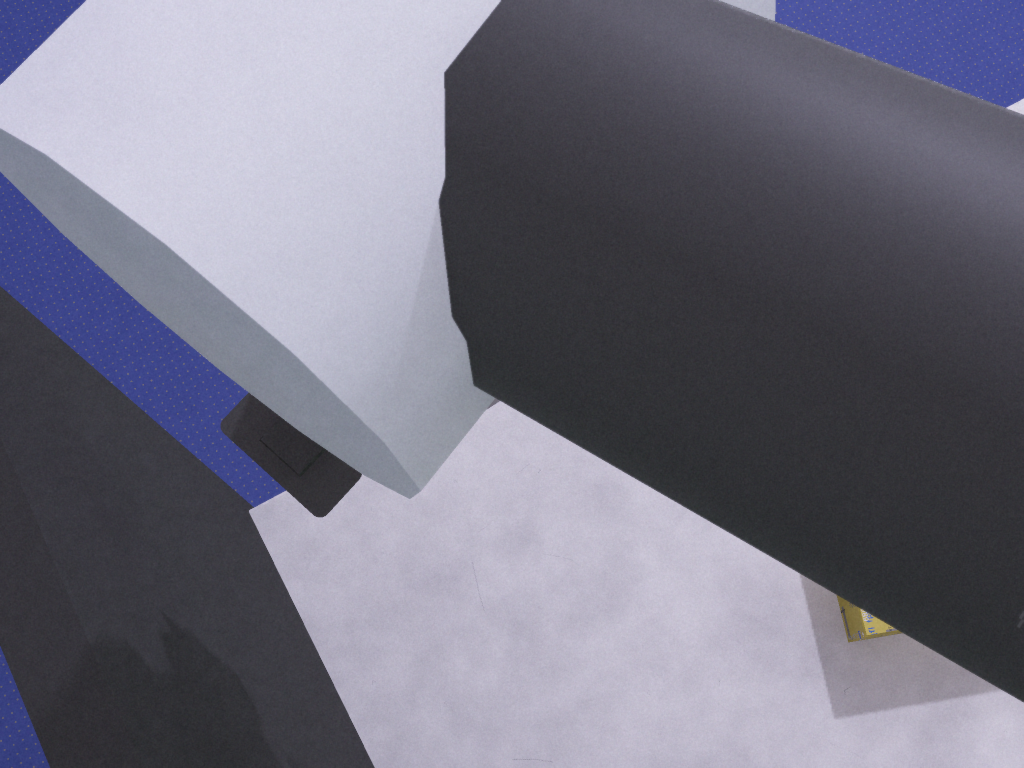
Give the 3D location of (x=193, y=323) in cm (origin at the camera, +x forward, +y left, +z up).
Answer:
(21.1, 5.9, 1.1)

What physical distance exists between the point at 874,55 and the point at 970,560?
1514 mm

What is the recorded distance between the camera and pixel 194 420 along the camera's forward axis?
138.1cm

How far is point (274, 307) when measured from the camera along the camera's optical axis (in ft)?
0.52

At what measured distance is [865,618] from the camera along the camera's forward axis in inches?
26.00

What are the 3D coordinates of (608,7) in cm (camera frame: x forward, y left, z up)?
(16.9, -1.4, 5.6)

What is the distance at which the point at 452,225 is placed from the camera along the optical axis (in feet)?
0.55

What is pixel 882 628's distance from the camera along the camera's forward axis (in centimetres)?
65.9

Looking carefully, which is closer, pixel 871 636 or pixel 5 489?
pixel 5 489

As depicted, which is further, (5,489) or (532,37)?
(5,489)

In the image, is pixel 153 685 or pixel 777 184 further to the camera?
pixel 153 685

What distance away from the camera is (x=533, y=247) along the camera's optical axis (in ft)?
0.53

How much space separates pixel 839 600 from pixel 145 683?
1.598 feet

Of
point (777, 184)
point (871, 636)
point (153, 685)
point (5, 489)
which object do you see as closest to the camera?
point (777, 184)

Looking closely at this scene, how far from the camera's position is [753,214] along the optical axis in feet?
0.49

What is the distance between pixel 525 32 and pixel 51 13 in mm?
1589

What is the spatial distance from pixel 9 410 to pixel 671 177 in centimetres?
24.2

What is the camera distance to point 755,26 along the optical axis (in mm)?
168

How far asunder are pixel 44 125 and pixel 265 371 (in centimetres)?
5.5

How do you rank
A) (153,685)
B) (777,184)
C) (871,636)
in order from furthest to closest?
(871,636)
(153,685)
(777,184)

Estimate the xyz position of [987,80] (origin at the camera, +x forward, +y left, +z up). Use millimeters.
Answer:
(1508, -626, 399)

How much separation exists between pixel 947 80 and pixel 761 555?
1.03 metres

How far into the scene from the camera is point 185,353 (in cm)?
140.7
